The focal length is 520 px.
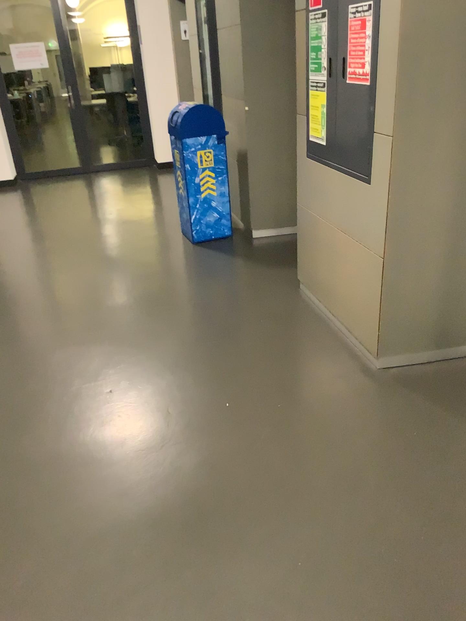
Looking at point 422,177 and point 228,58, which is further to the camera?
point 228,58

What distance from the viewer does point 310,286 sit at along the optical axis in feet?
10.5

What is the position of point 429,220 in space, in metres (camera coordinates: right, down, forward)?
(0.83, -0.35, 2.17)

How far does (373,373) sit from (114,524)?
135 centimetres

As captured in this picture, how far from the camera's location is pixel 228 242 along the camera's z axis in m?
4.32

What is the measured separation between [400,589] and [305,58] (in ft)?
7.91

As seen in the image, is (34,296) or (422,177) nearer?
(422,177)

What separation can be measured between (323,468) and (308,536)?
0.31 m

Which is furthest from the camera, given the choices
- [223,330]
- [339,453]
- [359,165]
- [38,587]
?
[223,330]

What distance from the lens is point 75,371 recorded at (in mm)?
2652

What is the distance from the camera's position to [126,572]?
1.60 m

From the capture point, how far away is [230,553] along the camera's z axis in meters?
1.63

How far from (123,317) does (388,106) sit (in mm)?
1940

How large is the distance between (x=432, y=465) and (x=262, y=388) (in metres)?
0.82

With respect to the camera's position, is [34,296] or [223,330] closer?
[223,330]

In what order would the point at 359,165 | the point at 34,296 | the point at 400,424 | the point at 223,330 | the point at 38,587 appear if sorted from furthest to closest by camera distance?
the point at 34,296 → the point at 223,330 → the point at 359,165 → the point at 400,424 → the point at 38,587

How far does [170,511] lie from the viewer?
70.7 inches

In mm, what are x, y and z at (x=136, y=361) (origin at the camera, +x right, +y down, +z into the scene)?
(-504, 303, 2705)

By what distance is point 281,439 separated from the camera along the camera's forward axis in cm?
209

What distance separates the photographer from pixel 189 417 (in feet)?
7.43

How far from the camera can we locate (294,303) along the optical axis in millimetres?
3199

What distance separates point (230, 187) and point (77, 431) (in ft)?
9.55

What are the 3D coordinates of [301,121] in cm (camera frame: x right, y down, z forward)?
(41, -108, 306)
